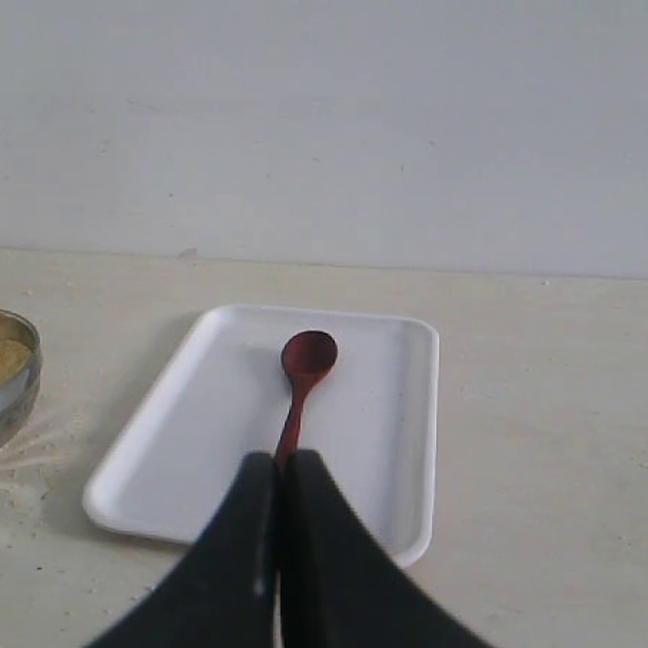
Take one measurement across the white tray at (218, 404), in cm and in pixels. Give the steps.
Real size ≈ 19.7 cm
Edges: (137, 413), (435, 445)
Size in pixels = sqrt((435 - 137)^2 + (445 - 413)^2) = 300 px
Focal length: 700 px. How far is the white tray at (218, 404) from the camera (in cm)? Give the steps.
Distance = focal length * real size / size in pixels = 700 * 19.7 / 300 = 46.0 cm
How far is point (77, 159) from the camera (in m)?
0.689
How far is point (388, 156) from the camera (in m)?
0.637
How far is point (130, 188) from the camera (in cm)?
69.6
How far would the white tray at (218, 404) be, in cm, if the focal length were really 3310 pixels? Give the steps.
Distance = focal length * real size / size in pixels = 3310 * 19.7 / 300 = 217.4 cm
